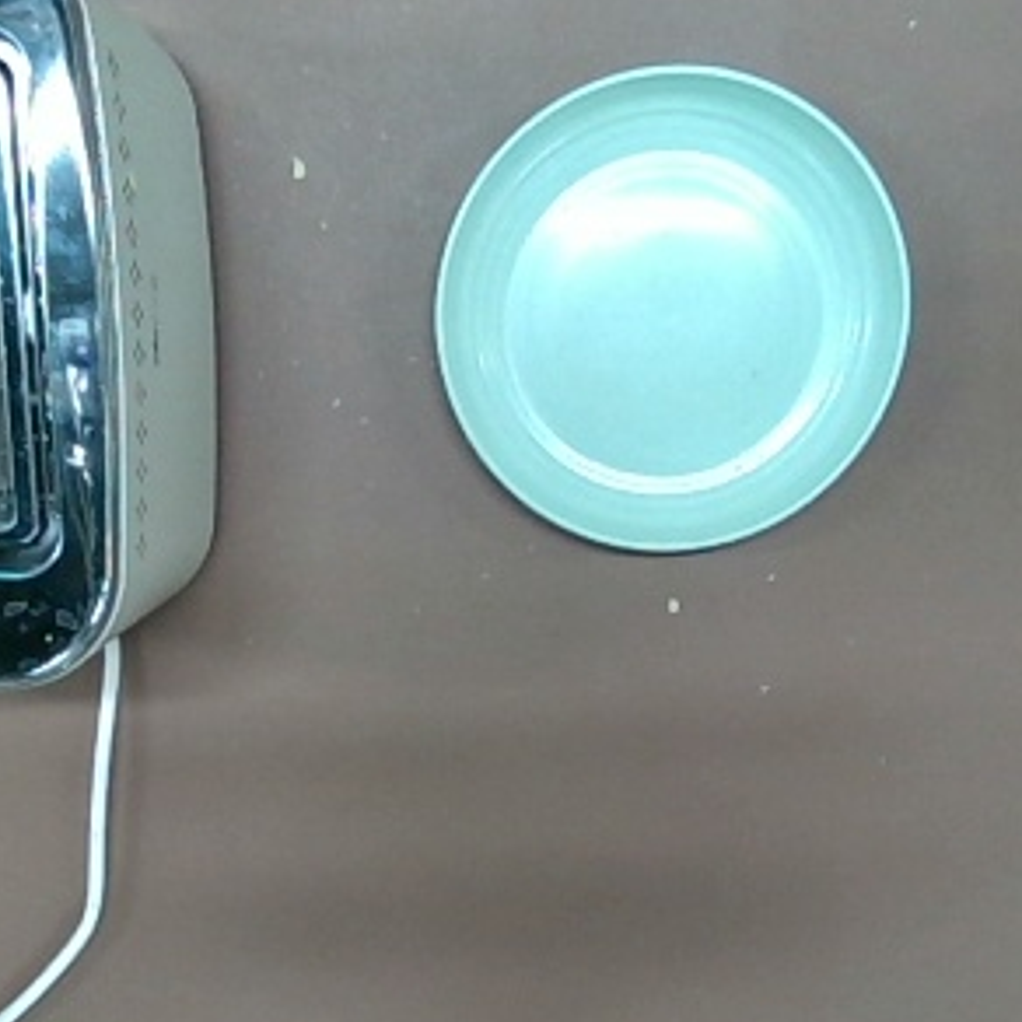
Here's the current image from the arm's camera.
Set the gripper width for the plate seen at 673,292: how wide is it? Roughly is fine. 20 cm
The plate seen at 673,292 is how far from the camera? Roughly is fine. 58 cm
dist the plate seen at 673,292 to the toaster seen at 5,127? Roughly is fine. 29 cm
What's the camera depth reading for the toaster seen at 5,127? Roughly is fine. 41 cm
